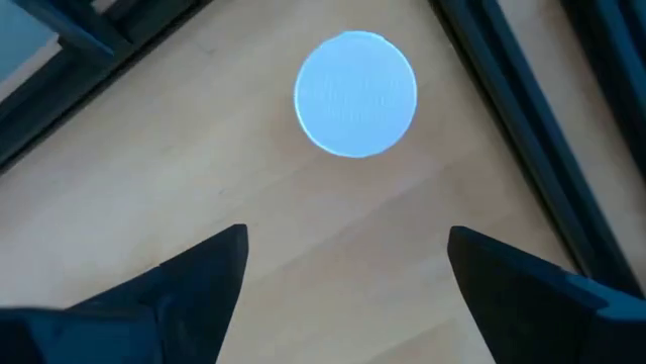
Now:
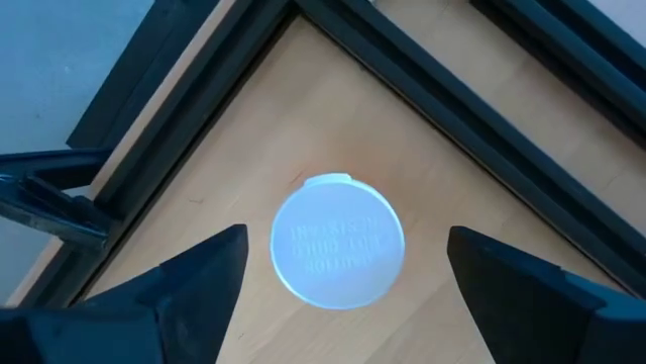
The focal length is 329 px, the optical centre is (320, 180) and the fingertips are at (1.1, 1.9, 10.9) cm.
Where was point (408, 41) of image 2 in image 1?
out of view
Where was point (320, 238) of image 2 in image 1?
[344, 87]
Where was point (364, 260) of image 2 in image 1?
[375, 118]
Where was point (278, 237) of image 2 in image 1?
[305, 78]
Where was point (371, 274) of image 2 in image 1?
[379, 131]
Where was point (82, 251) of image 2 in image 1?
[80, 63]
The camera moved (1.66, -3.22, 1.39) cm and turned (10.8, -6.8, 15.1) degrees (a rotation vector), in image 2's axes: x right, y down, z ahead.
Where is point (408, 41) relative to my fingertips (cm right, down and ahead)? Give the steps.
Match in image 1: out of view, so can't triangulate
Depth by eye ≈ 14.1 cm
Right of the camera = (x − centre x) × depth ÷ focal length = (408 − 320) × 14.1 ÷ 329 = 3.8 cm
Down from the camera = (y − centre y) × depth ÷ focal length = (41 − 180) × 14.1 ÷ 329 = -6.0 cm
Offset = (right, down, depth) − fingertips = (3.8, -6.0, 14.1) − (1.1, 1.9, 10.9) = (2.7, -7.9, 3.2) cm
Between the fingers? no
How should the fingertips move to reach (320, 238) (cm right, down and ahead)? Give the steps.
Match in image 1: (344, 87)
Lens distortion: small
Corrected for the turn = (344, 87) rotated by (-10.8, 6.8, -15.1) degrees = (365, 142)
Shift in y = 142 − 238 = -96 px
Pixels from centre = 142 − 180 = -38 px
Depth = (focal length × move down − pixels from centre × move ahead) ÷ shift = (329 × (-3.22) − (-38) × 1.39) ÷ (-96) = (-1059.38 − (-52.82)) ÷ (-96) = -1006.56 ÷ (-96) = 10.5 cm
Right of the camera = (x − centre x) × depth ÷ focal length = (320 − 320) × 10.5 ÷ 329 = 0.0 cm
Down from the camera = (y − centre y) × depth ÷ focal length = (238 − 180) × 10.5 ÷ 329 = 1.9 cm
Offset = (right, down, depth) − fingertips = (0.0, 1.9, 10.5) − (1.1, 1.9, 10.9) = (-1.1, 0.0, -0.4) cm
Between the fingers? yes
